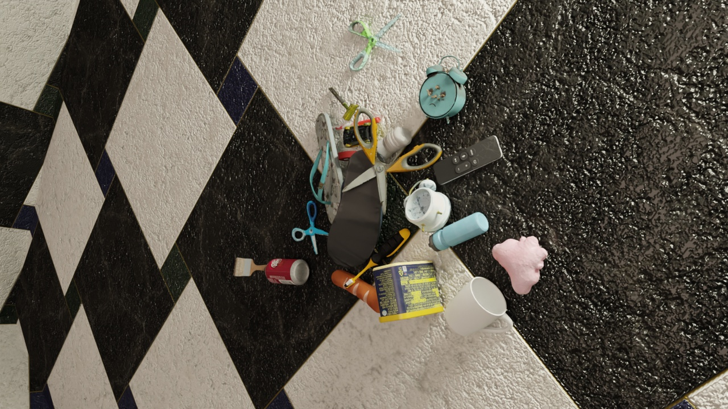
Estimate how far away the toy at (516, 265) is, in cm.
91.0
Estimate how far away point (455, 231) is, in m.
0.985
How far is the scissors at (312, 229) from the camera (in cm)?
130.0
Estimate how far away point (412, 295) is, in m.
0.987
